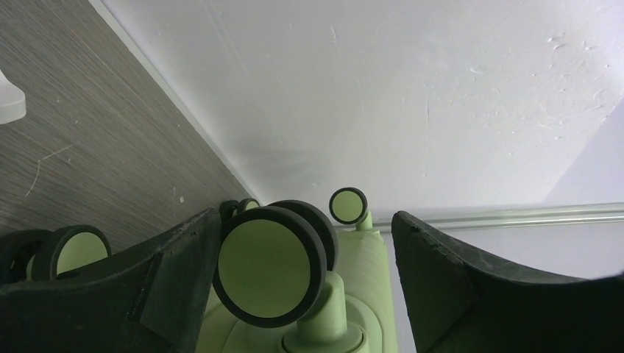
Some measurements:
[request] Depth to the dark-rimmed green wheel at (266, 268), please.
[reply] Roughly 138 mm.
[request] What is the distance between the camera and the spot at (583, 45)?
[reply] Roughly 362 mm.
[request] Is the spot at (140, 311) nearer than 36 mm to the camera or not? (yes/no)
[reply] No.
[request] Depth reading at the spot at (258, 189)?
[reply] Roughly 638 mm.
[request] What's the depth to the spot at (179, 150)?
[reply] Roughly 408 mm.
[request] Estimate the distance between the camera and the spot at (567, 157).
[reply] Roughly 539 mm.
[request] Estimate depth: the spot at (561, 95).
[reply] Roughly 424 mm.
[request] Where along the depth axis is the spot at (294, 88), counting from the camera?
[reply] Roughly 423 mm.
